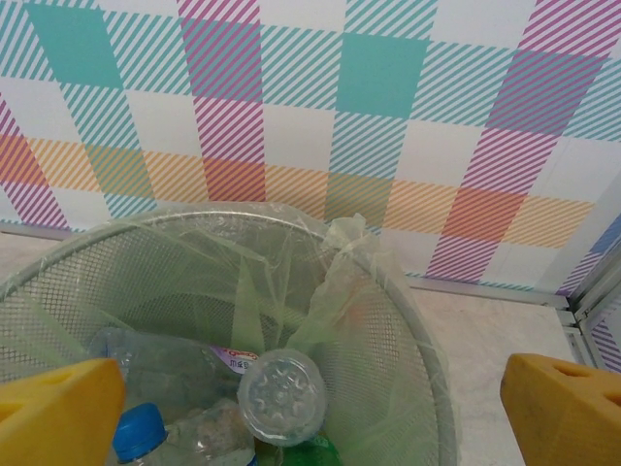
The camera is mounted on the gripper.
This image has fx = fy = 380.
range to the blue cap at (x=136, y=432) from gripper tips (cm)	19.6
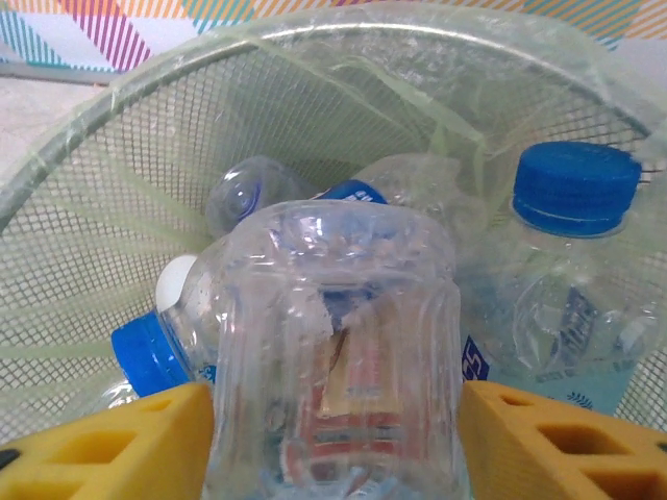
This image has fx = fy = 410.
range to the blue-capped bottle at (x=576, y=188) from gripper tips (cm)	9.4
